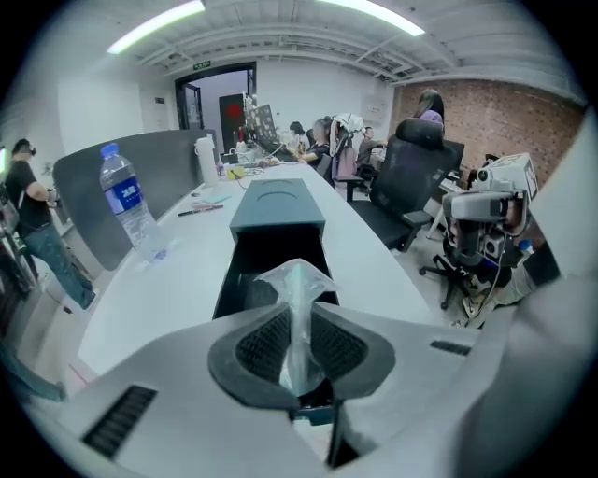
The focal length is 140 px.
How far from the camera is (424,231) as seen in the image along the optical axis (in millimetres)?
1866

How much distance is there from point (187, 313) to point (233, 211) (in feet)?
0.946

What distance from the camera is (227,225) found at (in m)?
0.320

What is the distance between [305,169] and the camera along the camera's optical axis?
0.831 metres

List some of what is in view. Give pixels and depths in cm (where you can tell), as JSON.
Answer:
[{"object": "small clear plastic package", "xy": [296, 308]}, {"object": "drawer", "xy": [252, 286], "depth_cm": 19.9}]

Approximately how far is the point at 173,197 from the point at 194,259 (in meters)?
0.325

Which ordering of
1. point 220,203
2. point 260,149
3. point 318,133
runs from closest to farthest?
point 220,203, point 260,149, point 318,133

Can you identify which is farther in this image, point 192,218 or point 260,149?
point 260,149

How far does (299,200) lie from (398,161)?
1.007 m

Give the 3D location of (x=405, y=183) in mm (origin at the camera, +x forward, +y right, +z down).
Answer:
(786, 717, -364)

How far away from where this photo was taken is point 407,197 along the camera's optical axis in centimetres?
78.3

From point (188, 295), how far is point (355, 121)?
1666 mm

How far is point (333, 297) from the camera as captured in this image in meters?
0.144

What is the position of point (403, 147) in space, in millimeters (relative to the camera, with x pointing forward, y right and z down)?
(768, 737, -645)

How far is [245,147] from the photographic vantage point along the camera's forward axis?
1.008 m

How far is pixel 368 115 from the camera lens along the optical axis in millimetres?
2778

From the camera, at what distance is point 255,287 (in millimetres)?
198

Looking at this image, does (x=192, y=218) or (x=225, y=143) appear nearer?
(x=192, y=218)
